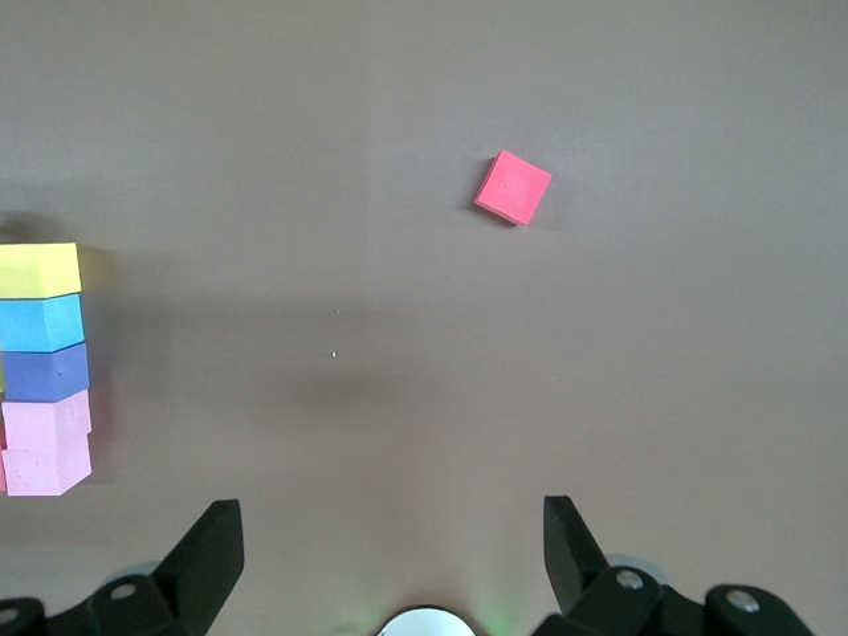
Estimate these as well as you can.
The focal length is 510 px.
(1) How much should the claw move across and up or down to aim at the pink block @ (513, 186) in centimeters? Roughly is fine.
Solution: 11 cm right / 16 cm up
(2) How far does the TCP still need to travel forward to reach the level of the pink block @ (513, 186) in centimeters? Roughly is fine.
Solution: Around 41 cm
